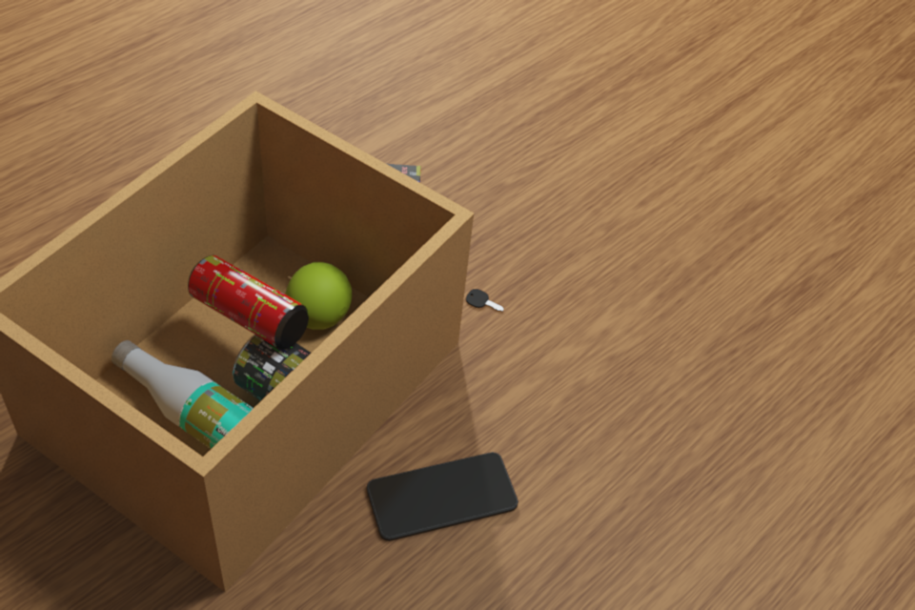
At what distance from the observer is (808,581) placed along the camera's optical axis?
3.887 ft

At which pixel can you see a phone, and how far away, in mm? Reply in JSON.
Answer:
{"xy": [441, 496], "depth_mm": 1208}

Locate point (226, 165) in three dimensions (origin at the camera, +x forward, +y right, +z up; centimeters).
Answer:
(128.0, -26.0, 15.7)

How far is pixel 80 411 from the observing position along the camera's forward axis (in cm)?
105.0

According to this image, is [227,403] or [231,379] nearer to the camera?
[227,403]

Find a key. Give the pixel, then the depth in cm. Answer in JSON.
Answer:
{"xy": [480, 299], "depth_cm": 139.3}

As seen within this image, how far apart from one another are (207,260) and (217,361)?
0.130m

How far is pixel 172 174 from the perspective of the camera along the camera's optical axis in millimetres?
1204

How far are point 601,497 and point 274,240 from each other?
52.1cm

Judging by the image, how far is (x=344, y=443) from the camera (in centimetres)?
120.2

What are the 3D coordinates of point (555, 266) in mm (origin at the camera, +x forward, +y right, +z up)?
(1441, 123, 49)

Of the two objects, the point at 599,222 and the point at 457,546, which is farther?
the point at 599,222

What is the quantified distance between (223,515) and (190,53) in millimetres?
851

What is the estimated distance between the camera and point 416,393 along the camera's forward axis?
4.268ft

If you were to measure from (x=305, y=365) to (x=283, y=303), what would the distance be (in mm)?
172

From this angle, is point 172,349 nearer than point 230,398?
No

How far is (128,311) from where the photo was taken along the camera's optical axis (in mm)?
1262

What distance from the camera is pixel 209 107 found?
5.197 feet

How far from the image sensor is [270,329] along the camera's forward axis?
119.2cm
